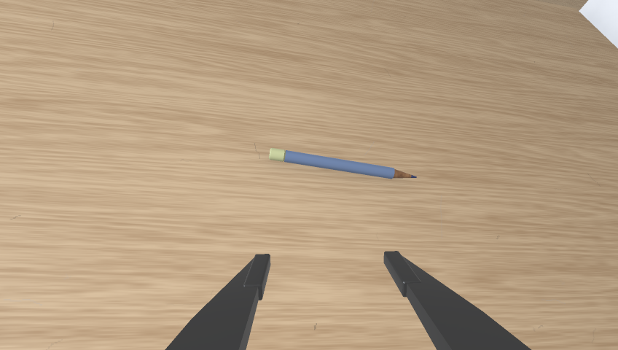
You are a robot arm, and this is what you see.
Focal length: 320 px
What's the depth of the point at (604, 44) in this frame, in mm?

505 millimeters.

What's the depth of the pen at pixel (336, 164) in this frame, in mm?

242 millimeters.

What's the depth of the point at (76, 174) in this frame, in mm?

205 millimeters.

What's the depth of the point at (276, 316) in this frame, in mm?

179 millimeters.

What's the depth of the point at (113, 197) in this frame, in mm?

201 millimeters.

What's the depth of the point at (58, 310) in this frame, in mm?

161 millimeters.

